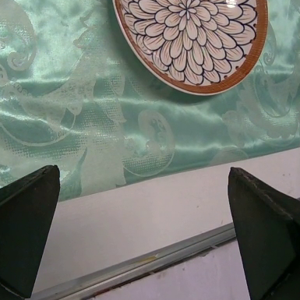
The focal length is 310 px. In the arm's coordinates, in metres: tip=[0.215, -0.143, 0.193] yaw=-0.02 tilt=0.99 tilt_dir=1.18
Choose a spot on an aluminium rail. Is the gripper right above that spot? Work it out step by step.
Aluminium rail: pixel (167, 257)
Spot straight below the gripper: (62, 158)
Error right in the image ≈ 0.127 m
Error up in the image ≈ -0.124 m
Image right, in the arm's axes = (cos(yaw), sin(yaw)) = (cos(-0.02), sin(-0.02)) = (1.000, -0.020)
Image up, in the arm's axes = (-sin(yaw), cos(yaw)) = (0.020, 1.000)
Move = error right · image right + error up · image up = 0.127 · (1.000, -0.020) + (-0.124) · (0.020, 1.000) = (0.125, -0.127) m
Goal = tip + move = (0.215, -0.143) + (0.125, -0.127) = (0.340, -0.270) m
Length of the move = √(0.125² + (-0.127)²) = 0.178 m
Lined up (within 0.02 m)? 0.178 ≥ 0.02, so no
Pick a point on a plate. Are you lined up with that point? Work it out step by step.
Plate: pixel (182, 15)
Spot straight below the gripper: (62, 158)
Error right in the image ≈ 0.133 m
Error up in the image ≈ 0.163 m
Image right, in the arm's axes = (cos(yaw), sin(yaw)) = (cos(-0.02), sin(-0.02)) = (1.000, -0.020)
Image up, in the arm's axes = (-sin(yaw), cos(yaw)) = (0.020, 1.000)
Move = error right · image right + error up · image up = 0.133 · (1.000, -0.020) + 0.163 · (0.020, 1.000) = (0.136, 0.160) m
Goal = tip + move = (0.215, -0.143) + (0.136, 0.160) = (0.351, 0.017) m
Length of the move = √(0.136² + 0.160²) = 0.210 m
Lined up (within 0.02 m)? 0.210 ≥ 0.02, so no
